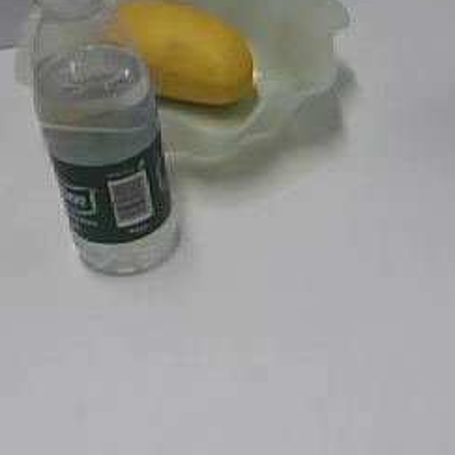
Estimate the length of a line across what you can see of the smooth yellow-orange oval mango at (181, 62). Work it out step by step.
Physical span ≈ 5.9 cm
Edge pixels: (175, 98), (192, 8)
Span in the image = sqrt((192 - 175)^2 + (98 - 8)^2) = 92 px
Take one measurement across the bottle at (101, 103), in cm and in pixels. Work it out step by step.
Physical span ≈ 5.5 cm
Edge pixels: (40, 119), (153, 91)
Span in the image = sqrt((153 - 40)^2 + (119 - 91)^2) = 116 px
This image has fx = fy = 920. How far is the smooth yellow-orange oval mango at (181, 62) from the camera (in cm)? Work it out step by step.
Depth = focal length * physical span / span in the image = 920 * 5.9 / 92 = 59.0 cm
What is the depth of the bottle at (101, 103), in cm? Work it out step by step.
Depth = focal length * physical span / span in the image = 920 * 5.5 / 116 = 43.6 cm
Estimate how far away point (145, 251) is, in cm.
49.9
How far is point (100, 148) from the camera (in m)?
0.438
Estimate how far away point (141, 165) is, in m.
0.452
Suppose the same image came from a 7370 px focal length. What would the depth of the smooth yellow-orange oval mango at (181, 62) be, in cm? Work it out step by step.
Depth = focal length * physical span / span in the image = 7370 * 5.9 / 92 = 472.6 cm
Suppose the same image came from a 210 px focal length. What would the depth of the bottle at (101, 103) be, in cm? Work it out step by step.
Depth = focal length * physical span / span in the image = 210 * 5.5 / 116 = 10.0 cm
